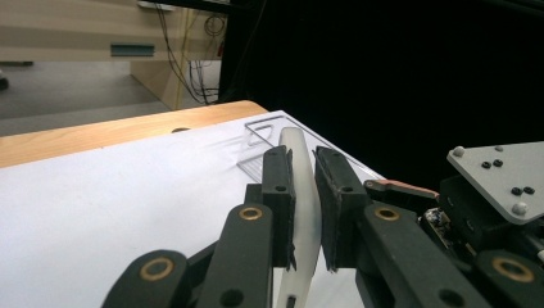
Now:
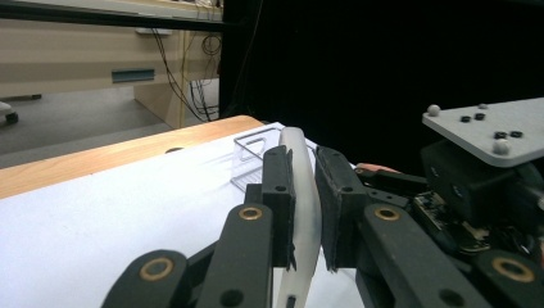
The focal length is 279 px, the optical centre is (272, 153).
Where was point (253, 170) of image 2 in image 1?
[259, 155]
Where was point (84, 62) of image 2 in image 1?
[82, 32]
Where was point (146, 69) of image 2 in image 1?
[147, 45]
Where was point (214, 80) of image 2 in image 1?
[215, 62]
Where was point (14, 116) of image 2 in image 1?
[5, 81]
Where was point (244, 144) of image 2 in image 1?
[253, 129]
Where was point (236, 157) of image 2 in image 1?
[245, 141]
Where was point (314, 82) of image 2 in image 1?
[316, 73]
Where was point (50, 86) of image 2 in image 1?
[45, 54]
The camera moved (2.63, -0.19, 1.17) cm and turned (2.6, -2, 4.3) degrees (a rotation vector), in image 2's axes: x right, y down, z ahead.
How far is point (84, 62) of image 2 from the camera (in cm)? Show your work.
Match in image 1: (82, 32)
Lens distortion: small
Corrected for the turn = (82, 32) rotated by (-2.6, 2, -4.3) degrees = (91, 63)
Parallax in x = 91 - 84 = 7 px, too small to triangulate
Estimated depth ≈ 120.1 cm
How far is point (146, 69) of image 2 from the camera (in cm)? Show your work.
Match in image 1: (147, 45)
Lens distortion: small
Corrected for the turn = (147, 45) rotated by (-2.6, 2, -4.3) degrees = (153, 70)
Parallax in x = 153 - 146 = 7 px, too small to triangulate
Estimated depth ≈ 141.5 cm
